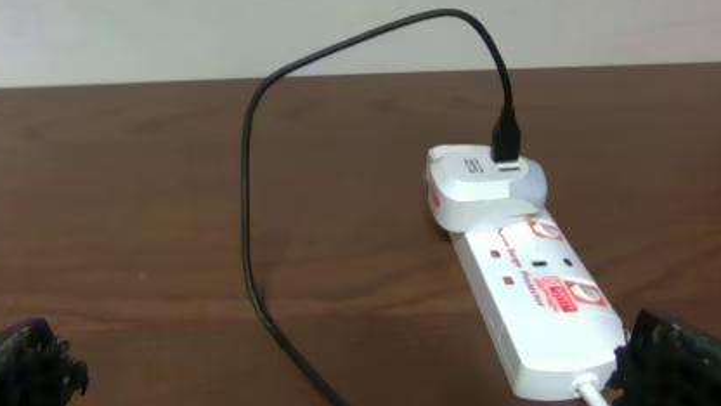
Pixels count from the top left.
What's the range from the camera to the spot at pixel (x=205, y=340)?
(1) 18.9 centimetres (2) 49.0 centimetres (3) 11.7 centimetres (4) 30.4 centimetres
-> (4)
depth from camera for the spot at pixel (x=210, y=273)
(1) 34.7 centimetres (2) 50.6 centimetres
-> (1)
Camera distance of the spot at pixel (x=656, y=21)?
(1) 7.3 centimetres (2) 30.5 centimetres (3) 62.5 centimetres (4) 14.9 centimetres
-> (3)
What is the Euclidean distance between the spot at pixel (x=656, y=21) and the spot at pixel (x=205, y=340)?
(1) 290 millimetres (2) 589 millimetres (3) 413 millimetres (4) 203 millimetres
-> (2)
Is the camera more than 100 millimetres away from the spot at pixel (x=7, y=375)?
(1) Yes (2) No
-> (2)
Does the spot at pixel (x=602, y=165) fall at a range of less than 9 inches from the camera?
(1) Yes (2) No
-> (2)
